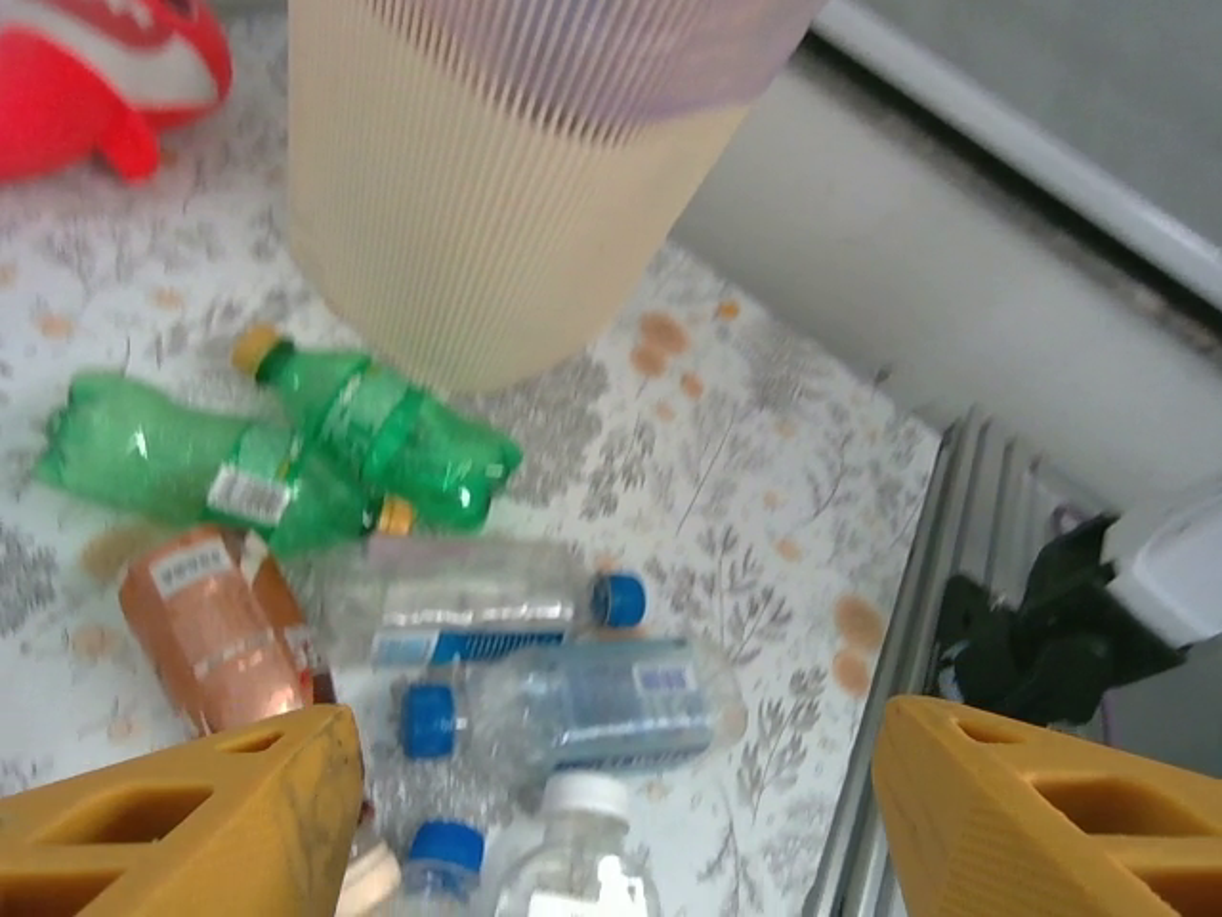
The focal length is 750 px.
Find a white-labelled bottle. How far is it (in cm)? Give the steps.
Position in the image: (600, 705)
Opposite edges: (402, 732), (737, 690)
Size in pixels = sqrt((737 - 402)^2 + (732 - 690)^2) = 338 px
Actual size ≈ 16.2 cm
Distance from the camera = focal length * actual size / size in pixels = 750 * 16.2 / 338 = 35.9 cm
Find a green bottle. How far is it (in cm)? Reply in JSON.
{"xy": [134, 449], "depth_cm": 31.9}
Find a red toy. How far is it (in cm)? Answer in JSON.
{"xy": [100, 75], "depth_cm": 43.5}
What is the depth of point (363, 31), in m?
0.341
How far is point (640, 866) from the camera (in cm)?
35.6
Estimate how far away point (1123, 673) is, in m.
0.393
